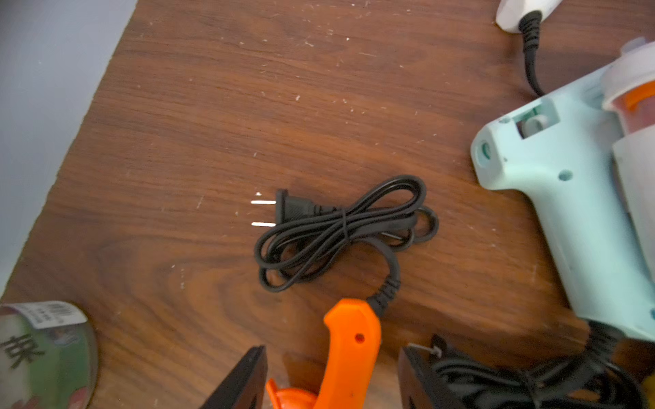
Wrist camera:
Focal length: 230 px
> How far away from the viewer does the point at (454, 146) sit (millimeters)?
Approximately 145 millimeters
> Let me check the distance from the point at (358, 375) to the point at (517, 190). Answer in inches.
Approximately 5.2 inches
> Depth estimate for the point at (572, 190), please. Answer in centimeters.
Approximately 10.8 centimeters
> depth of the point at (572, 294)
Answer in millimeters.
Approximately 112 millimeters
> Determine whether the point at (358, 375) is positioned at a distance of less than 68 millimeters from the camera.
Nope
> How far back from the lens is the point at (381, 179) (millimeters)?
Approximately 146 millimeters
